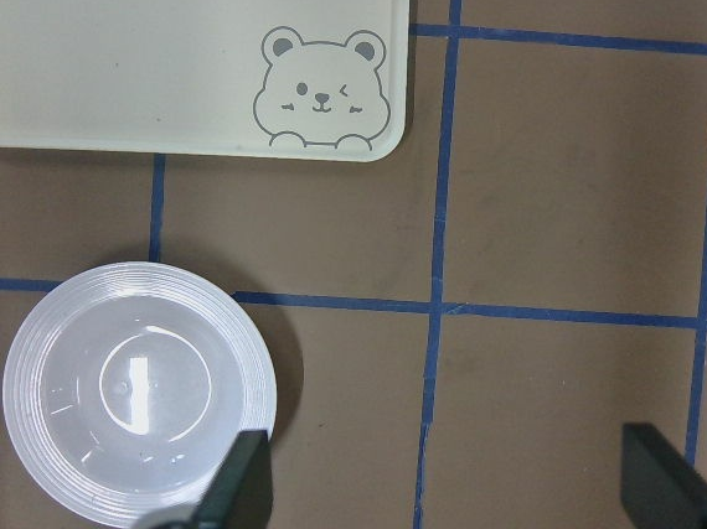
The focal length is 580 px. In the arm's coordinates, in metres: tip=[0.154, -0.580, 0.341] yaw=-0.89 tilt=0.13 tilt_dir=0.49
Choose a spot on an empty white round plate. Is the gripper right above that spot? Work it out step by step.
Empty white round plate: at (135, 411)
Spot straight below the gripper: (405, 302)
Error right in the image ≈ -0.237 m
Error up in the image ≈ -0.090 m
Image right, in the arm's axes = (cos(yaw), sin(yaw)) = (cos(-0.89), sin(-0.89)) = (0.629, -0.777)
Image up, in the arm's axes = (-sin(yaw), cos(yaw)) = (0.777, 0.629)
Move = error right × image right + error up × image up = -0.237 × (0.629, -0.777) + (-0.090) × (0.777, 0.629) = (-0.219, 0.128) m
New position = tip + move = (0.154, -0.580) + (-0.219, 0.128) = (-0.065, -0.452) m
Length of the move = √((-0.219)² + 0.128²) = 0.254 m
Lined up (within 0.02 m)? 0.254 ≥ 0.02, so no
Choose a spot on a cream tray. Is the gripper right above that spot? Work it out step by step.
Cream tray: at (185, 32)
Spot straight below the gripper: (405, 302)
Error right in the image ≈ -0.183 m
Error up in the image ≈ 0.235 m
Image right, in the arm's axes = (cos(yaw), sin(yaw)) = (cos(-0.89), sin(-0.89)) = (0.629, -0.777)
Image up, in the arm's axes = (-sin(yaw), cos(yaw)) = (0.777, 0.629)
Move = error right × image right + error up × image up = -0.183 × (0.629, -0.777) + 0.235 × (0.777, 0.629) = (0.067, 0.290) m
New position = tip + move = (0.154, -0.580) + (0.067, 0.290) = (0.221, -0.290) m
Length of the move = √(0.067² + 0.290²) = 0.298 m
Lined up (within 0.02 m)? 0.298 ≥ 0.02, so no
